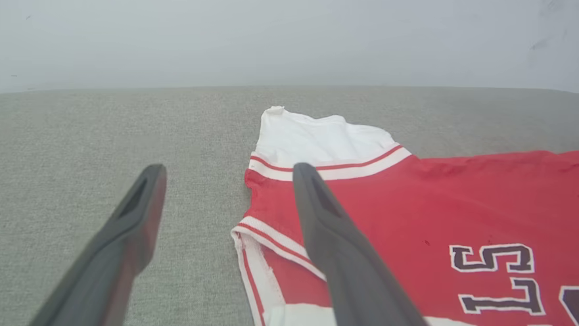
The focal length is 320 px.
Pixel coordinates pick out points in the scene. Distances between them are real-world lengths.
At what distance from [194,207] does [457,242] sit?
0.21 meters

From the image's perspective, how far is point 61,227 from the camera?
8.81 inches

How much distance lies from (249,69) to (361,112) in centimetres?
29.8

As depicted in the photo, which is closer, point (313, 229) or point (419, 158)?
point (313, 229)

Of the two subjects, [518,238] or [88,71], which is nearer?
[518,238]

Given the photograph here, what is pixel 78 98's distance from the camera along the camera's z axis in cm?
38.5

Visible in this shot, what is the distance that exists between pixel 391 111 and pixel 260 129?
187 millimetres

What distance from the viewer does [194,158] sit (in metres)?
0.31

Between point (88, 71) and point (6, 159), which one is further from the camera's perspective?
point (88, 71)

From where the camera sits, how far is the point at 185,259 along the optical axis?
224 millimetres

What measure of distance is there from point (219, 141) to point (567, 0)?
82.7 cm

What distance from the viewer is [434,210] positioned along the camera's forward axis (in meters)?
0.30

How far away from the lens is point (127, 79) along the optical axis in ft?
1.94

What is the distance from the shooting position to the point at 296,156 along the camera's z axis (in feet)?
1.04

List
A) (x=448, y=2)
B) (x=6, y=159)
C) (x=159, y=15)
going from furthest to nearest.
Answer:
1. (x=448, y=2)
2. (x=159, y=15)
3. (x=6, y=159)

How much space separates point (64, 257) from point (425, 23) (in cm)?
72.4

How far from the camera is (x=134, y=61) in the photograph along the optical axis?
573mm

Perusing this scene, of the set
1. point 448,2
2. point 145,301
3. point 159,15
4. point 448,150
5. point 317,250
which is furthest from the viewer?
point 448,2

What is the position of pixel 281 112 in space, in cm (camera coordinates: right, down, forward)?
(-1.0, -6.1, 38.5)

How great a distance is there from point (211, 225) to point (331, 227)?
0.18 metres

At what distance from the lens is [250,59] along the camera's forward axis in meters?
0.63

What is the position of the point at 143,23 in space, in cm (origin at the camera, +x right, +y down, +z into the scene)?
(-25.8, -24.9, 53.5)

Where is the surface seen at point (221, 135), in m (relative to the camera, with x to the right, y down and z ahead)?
(-0.074, -0.030, 0.342)
